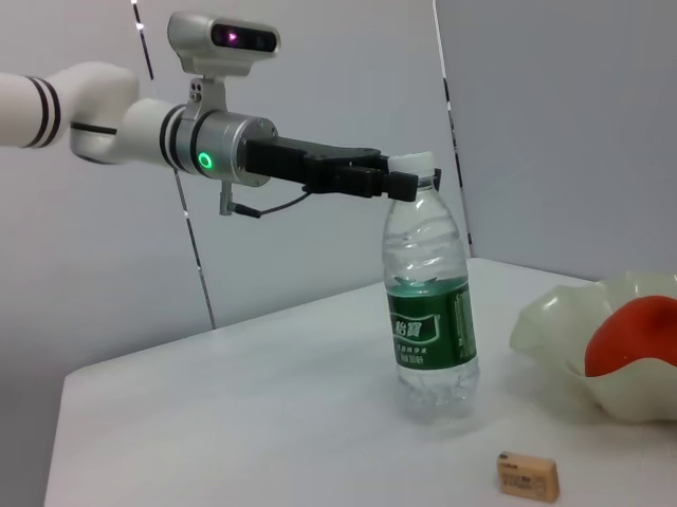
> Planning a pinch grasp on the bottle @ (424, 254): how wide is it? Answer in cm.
Approx. 5.7 cm
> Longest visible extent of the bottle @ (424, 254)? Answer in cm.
Approx. 20.7 cm
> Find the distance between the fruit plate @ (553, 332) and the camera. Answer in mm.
Approx. 535 mm
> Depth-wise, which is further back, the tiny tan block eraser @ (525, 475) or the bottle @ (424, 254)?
The bottle
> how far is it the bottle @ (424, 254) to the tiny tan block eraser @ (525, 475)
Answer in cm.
Approx. 15.6 cm
